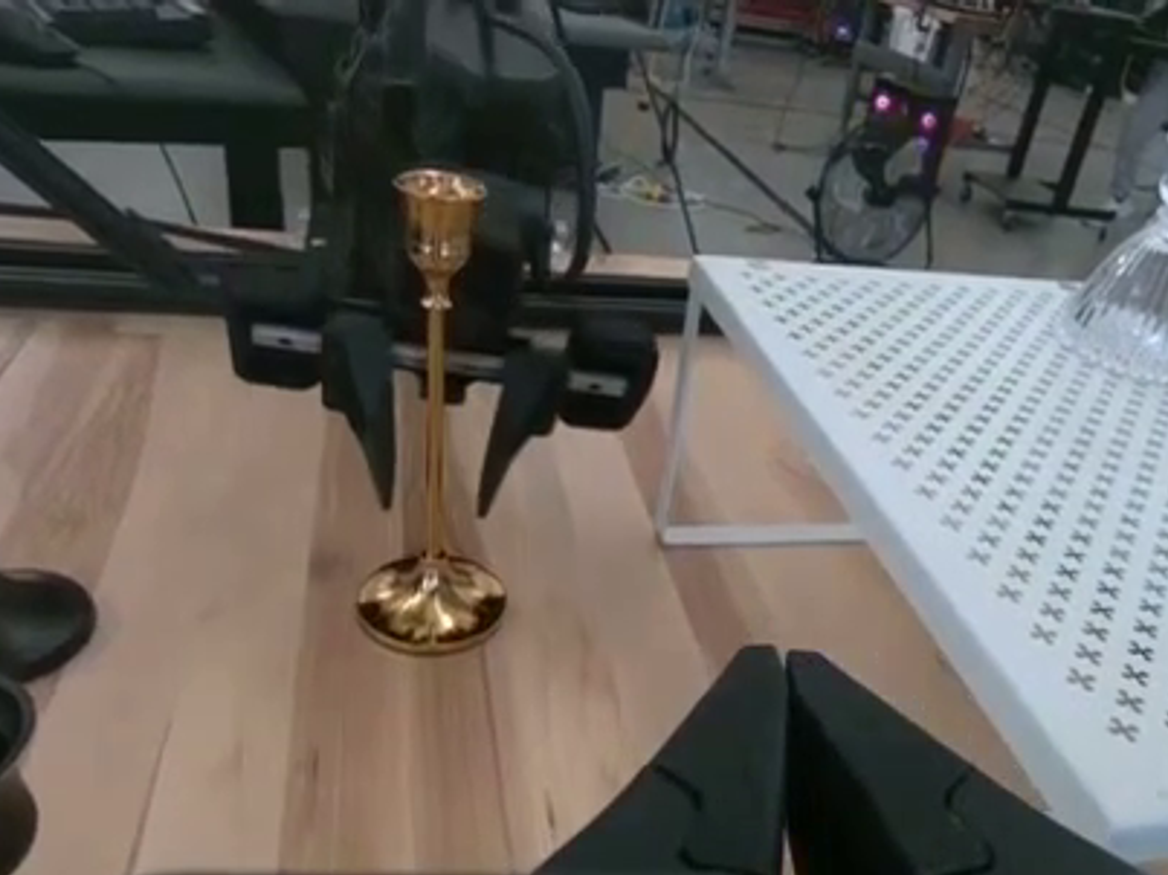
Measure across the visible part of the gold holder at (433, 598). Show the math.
Actual size: about 19.6 cm
Edge pixels: (431, 169), (431, 653)
Size in the image = 653 - 169 = 484 px
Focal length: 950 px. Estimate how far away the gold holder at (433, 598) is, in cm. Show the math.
Distance = focal length * actual size / size in the image = 950 * 19.6 / 484 = 38.5 cm
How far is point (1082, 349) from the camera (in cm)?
39.9
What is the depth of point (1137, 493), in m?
0.300
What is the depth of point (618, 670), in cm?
41.3
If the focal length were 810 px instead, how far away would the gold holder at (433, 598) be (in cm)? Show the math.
Distance = focal length * actual size / size in the image = 810 * 19.6 / 484 = 32.8 cm
